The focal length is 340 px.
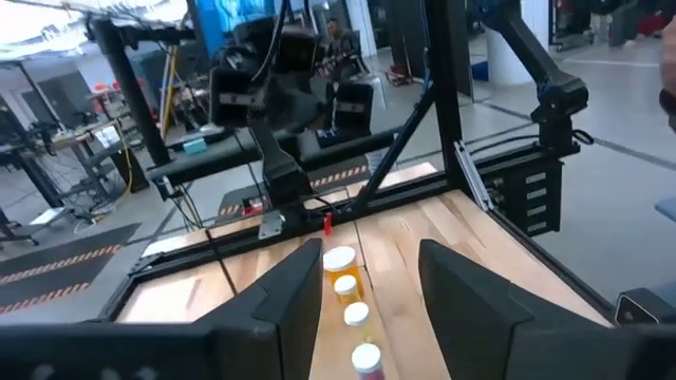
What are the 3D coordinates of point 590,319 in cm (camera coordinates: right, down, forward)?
(29.3, 14.8, 39.6)

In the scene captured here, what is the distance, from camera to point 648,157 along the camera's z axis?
83.19 inches

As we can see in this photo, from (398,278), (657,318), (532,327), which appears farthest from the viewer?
(398,278)

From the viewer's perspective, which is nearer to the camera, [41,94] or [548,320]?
[548,320]

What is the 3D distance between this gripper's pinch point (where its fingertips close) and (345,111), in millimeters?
336

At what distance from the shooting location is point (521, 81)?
4.032m

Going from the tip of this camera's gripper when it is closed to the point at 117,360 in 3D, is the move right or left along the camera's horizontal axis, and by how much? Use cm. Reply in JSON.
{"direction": "left", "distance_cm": 3.4}

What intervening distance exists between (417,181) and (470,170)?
13.0cm

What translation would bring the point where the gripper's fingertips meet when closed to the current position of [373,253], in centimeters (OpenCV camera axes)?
(4.8, 9.0, 50.5)

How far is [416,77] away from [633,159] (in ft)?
11.016

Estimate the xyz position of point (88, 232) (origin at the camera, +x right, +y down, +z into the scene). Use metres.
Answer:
(-2.550, 0.399, 3.415)

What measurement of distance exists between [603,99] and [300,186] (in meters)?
3.547

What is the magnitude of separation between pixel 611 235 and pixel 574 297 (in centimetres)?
154.5

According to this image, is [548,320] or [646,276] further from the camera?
[646,276]

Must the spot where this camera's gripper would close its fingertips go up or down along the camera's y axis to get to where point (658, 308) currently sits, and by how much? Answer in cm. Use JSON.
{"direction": "down", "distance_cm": 9.4}

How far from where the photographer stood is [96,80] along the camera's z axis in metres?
4.084

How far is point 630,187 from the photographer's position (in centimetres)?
189.6

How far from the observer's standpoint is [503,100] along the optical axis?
378.1cm

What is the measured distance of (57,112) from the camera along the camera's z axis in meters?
3.934

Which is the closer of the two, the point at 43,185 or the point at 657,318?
the point at 657,318

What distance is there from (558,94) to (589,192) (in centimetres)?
163.2

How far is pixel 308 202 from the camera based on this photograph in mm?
825

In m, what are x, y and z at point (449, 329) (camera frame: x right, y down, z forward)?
(0.026, 0.033, 0.083)

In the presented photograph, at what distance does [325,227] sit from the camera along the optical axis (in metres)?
0.716

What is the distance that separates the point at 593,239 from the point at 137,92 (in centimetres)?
196.0

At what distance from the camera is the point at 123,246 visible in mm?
2945

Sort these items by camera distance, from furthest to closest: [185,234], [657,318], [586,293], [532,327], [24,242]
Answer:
[24,242] → [185,234] → [586,293] → [657,318] → [532,327]
